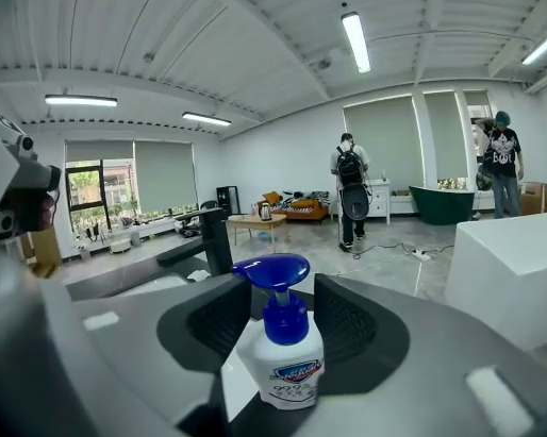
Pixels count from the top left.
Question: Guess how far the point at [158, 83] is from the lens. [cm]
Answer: around 178.7 centimeters

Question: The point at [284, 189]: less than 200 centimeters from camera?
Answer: no

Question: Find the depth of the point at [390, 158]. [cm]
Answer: around 279.0 centimeters

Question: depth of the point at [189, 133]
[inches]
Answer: around 169.4 inches

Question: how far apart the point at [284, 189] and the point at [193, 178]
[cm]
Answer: around 293.2 centimeters

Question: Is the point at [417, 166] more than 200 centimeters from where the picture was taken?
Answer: yes

